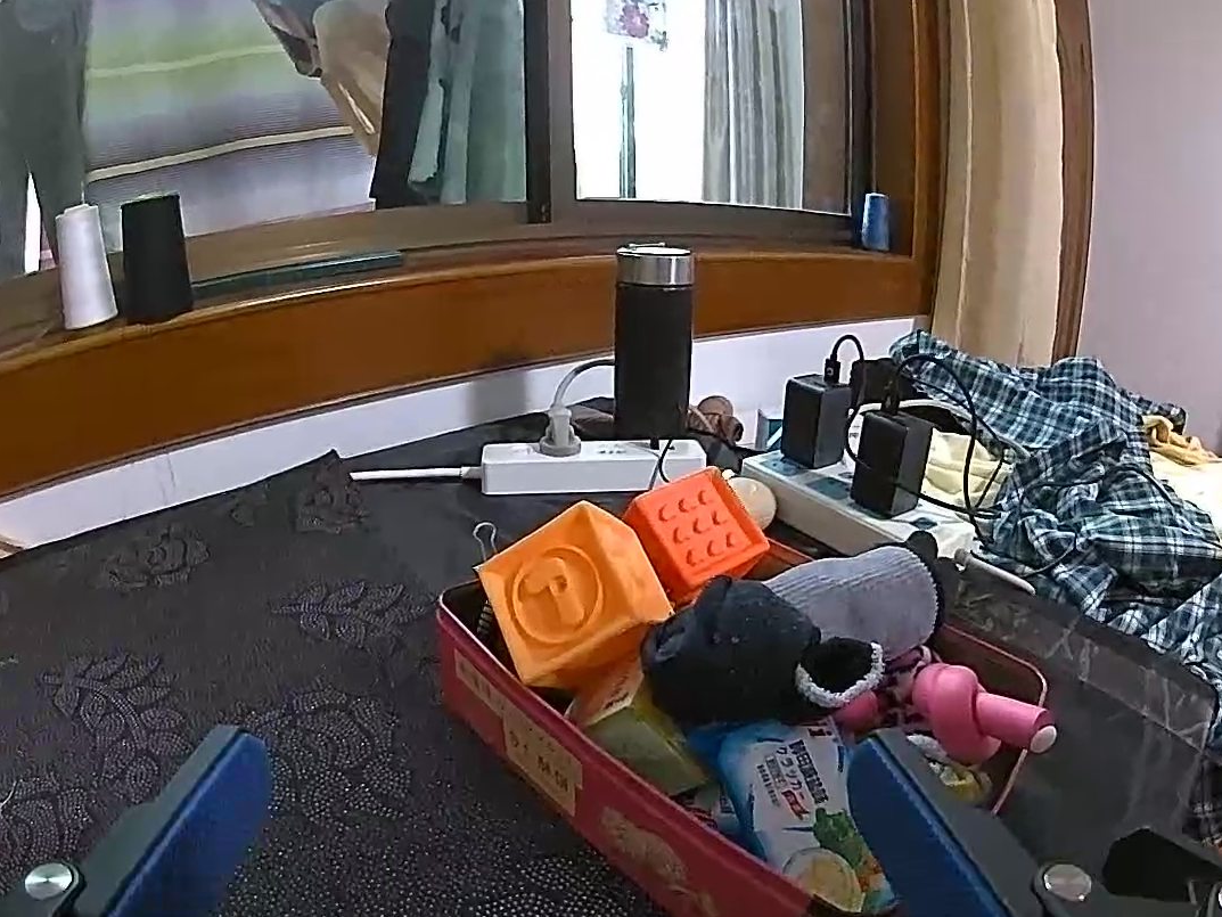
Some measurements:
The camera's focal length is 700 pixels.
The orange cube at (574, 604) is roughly 2.5 inches across.
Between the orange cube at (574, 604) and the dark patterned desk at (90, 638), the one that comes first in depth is the orange cube.
